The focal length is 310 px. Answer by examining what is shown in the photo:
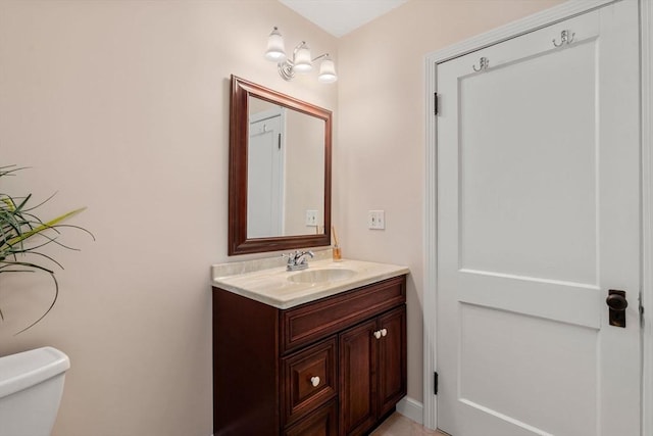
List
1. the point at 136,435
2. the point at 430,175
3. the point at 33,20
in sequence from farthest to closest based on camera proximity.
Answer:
the point at 430,175, the point at 136,435, the point at 33,20

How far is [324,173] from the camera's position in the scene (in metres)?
2.17

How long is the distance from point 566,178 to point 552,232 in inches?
9.5

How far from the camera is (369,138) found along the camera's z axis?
2.08 meters

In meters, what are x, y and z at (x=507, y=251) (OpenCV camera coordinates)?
(0.88, 0.16, 1.52)

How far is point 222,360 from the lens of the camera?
150 centimetres

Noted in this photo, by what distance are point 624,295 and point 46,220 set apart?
220cm

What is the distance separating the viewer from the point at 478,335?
1618mm

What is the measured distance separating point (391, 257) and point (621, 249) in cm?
106

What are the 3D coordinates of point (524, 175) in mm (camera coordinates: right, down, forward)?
(925, -200, 1465)

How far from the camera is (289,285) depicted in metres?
1.43

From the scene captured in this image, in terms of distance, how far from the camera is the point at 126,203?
4.29 feet

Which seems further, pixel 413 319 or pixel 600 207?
pixel 413 319

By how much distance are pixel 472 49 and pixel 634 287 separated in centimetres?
128

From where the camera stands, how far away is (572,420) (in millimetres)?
1354

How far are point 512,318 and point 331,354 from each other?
890 millimetres

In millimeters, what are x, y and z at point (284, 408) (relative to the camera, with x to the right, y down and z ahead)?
(-165, 742, 1222)

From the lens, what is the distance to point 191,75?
59.3 inches

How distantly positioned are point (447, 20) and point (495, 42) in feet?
1.08

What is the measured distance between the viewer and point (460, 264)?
5.50ft

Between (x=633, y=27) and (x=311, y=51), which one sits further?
(x=311, y=51)

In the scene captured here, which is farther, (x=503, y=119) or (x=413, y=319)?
(x=413, y=319)

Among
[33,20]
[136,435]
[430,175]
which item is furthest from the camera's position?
[430,175]
